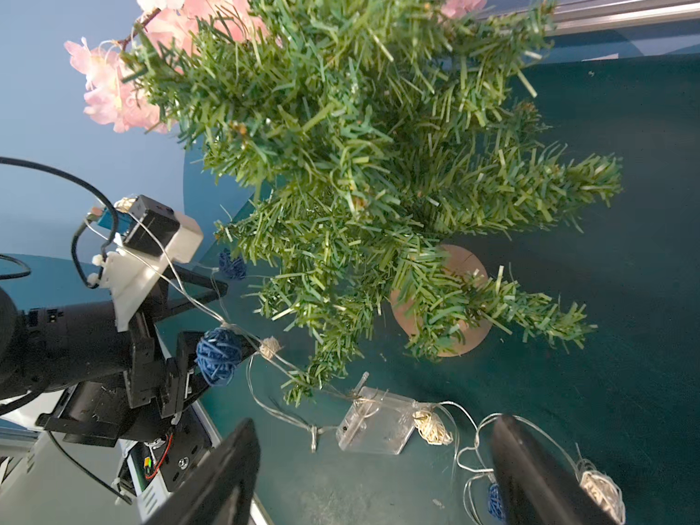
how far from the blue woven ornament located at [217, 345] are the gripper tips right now Roughly 8.8in.
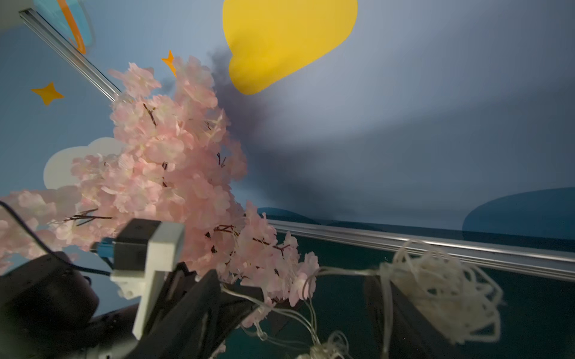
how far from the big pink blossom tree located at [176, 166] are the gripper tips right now Roughly 9.5in.
